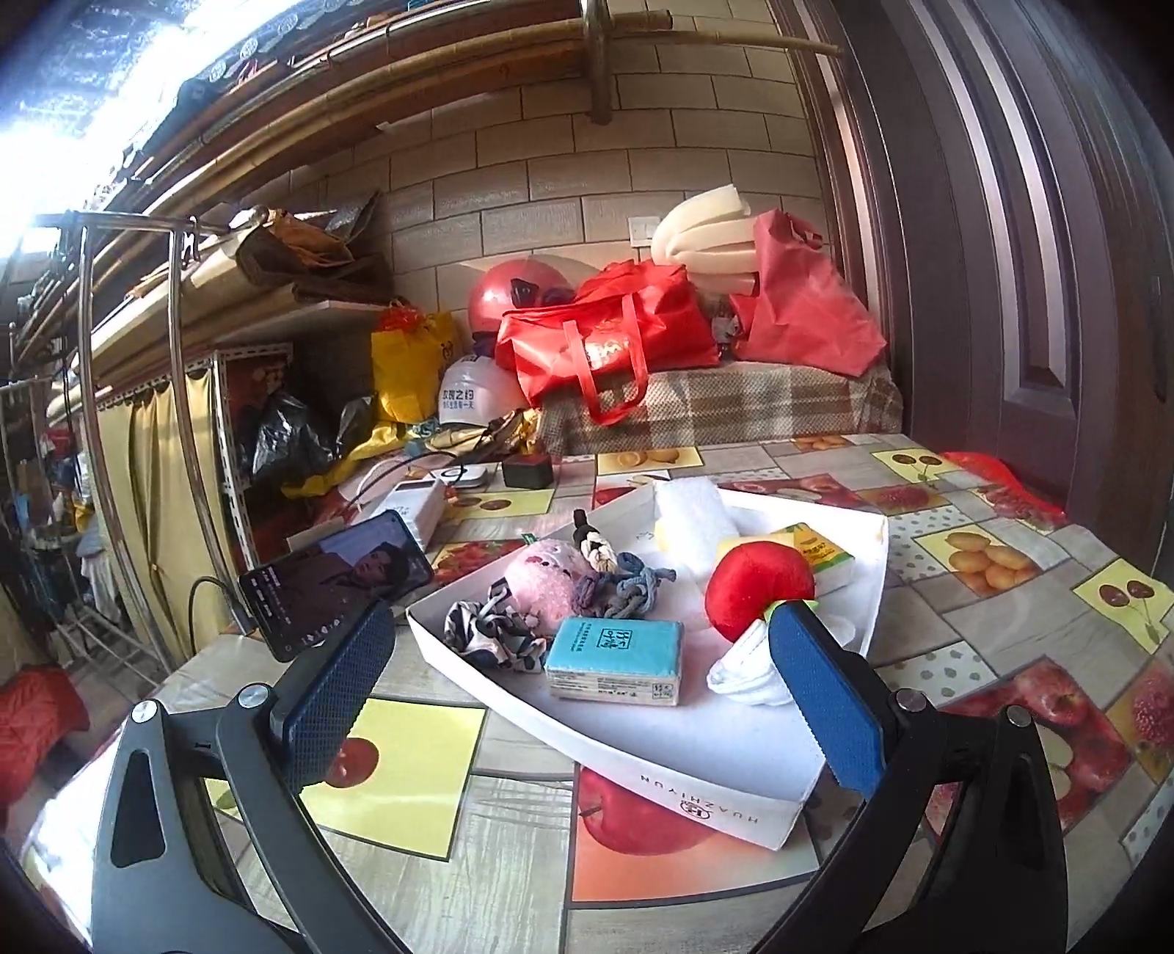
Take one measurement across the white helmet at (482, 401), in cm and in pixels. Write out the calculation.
Actual span ≈ 15.1 cm
Edges: (482, 426), (483, 357)
Span in the image = sqrt((483 - 482)^2 + (426 - 357)^2) = 69 px
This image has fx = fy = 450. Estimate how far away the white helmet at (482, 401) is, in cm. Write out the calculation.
Distance = focal length * actual span / span in the image = 450 * 15.1 / 69 = 98.5 cm
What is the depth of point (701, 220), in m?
0.768
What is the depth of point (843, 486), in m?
0.497
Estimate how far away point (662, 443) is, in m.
0.840
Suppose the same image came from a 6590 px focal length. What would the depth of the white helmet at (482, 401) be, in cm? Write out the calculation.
Distance = focal length * actual span / span in the image = 6590 * 15.1 / 69 = 1442.2 cm
